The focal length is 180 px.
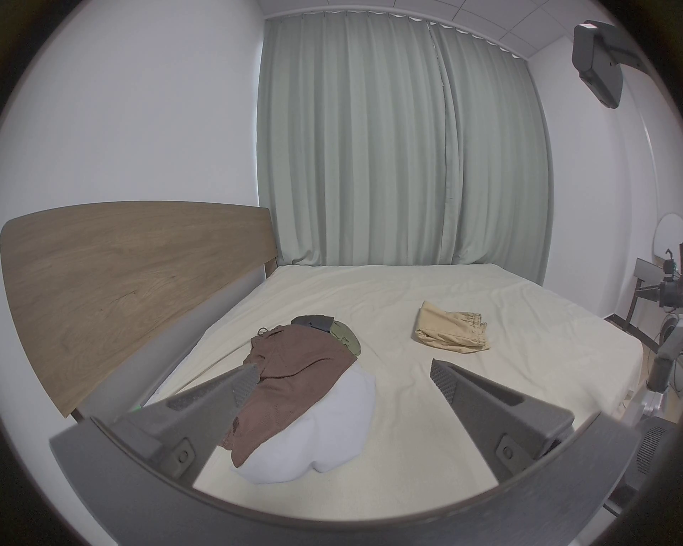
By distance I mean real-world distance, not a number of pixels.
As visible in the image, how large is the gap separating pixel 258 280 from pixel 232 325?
0.583m

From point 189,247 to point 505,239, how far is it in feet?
7.553

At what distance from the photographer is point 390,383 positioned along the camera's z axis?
1.345ft

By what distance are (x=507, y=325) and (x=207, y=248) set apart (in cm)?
125.1

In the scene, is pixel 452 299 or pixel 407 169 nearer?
pixel 452 299

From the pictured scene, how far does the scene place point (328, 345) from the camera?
500 mm

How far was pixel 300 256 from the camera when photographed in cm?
145.1

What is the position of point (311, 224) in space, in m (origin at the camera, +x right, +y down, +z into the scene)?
(-0.231, -0.382, 1.409)

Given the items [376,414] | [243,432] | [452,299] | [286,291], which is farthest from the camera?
[286,291]

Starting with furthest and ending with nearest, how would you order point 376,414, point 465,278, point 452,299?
point 465,278 → point 452,299 → point 376,414

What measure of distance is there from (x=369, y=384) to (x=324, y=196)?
127.7cm

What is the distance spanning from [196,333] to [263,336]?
12.72 inches

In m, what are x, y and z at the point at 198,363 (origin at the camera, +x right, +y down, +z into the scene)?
(-0.412, 0.261, 0.417)

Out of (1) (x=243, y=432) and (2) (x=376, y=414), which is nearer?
(1) (x=243, y=432)

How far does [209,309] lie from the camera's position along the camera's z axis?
0.664 metres

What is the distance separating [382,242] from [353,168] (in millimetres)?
611

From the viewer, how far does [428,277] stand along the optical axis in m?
1.176

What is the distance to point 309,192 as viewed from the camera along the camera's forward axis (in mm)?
1323

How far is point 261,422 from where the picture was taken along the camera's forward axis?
0.255 m

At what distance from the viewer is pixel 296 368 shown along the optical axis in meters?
0.401

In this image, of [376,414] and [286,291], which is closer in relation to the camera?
[376,414]

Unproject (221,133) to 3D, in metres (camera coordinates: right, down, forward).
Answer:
(-0.668, -0.780, 0.763)

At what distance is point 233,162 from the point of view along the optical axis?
92.1 cm
